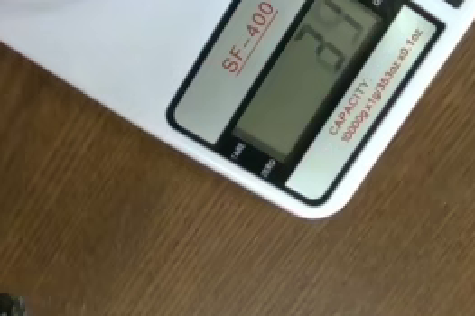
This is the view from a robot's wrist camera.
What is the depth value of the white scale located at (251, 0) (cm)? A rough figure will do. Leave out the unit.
17
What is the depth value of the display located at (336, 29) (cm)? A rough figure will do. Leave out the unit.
17
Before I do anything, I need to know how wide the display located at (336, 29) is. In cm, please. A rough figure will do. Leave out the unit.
2
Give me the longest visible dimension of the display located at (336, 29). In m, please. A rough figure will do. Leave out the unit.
0.05
